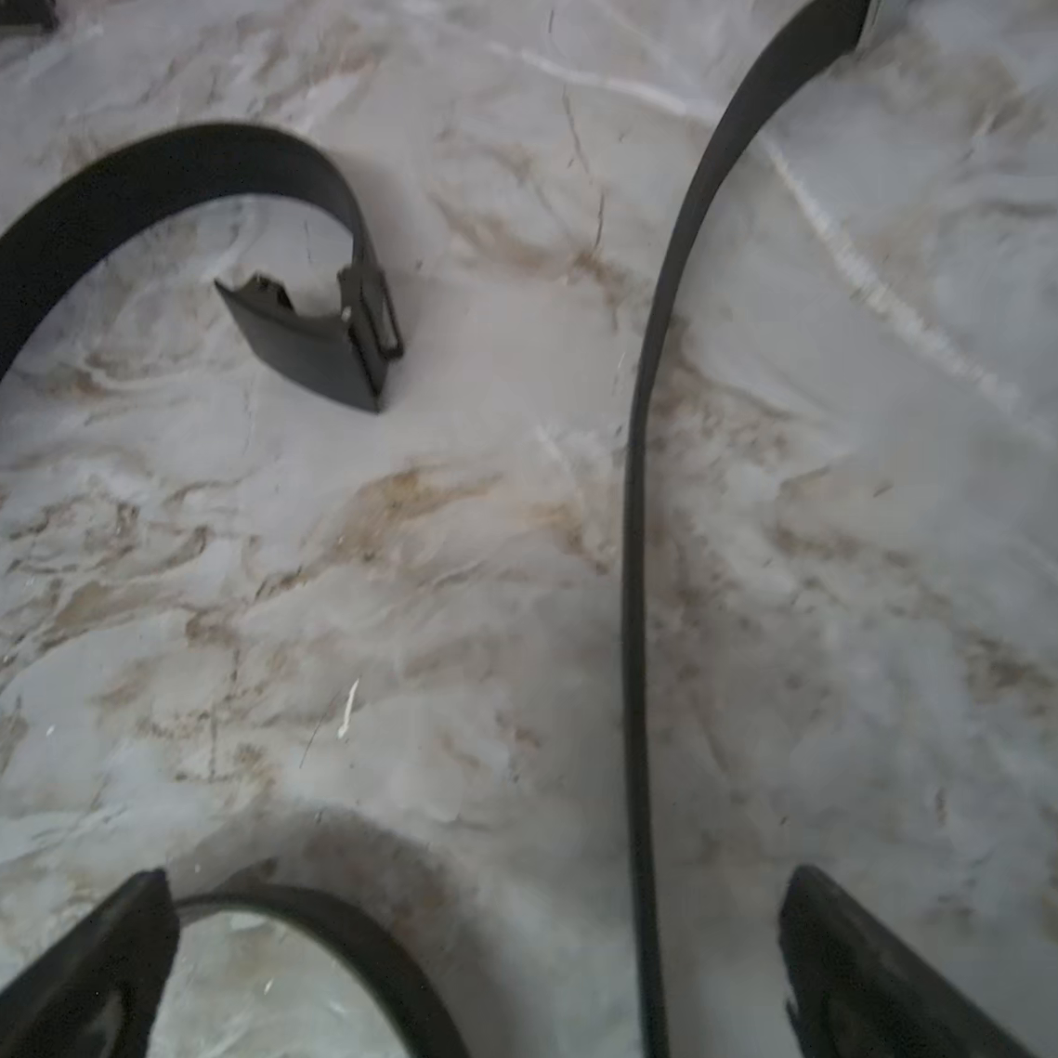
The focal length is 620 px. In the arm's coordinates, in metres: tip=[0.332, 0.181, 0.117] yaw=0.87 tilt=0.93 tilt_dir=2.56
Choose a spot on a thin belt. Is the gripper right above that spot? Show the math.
Thin belt: at (634, 574)
Spot straight below the gripper: (535, 893)
Error right in the image ≈ 0.037 m
Error up in the image ≈ 0.088 m
Image right, in the arm's axes = (cos(yaw), sin(yaw)) = (cos(0.87), sin(0.87)) = (0.645, 0.764)
Image up, in the arm's axes = (-sin(yaw), cos(yaw)) = (-0.764, 0.645)
Move = error right × image right + error up × image up = 0.037 × (0.645, 0.764) + 0.088 × (-0.764, 0.645) = (-0.043, 0.085) m
New position = tip + move = (0.332, 0.181) + (-0.043, 0.085) = (0.289, 0.266) m
Distance to move = √((-0.043)² + 0.085²) = 0.095 m
Lined up (within 0.02 m)? 0.095 ≥ 0.02, so no
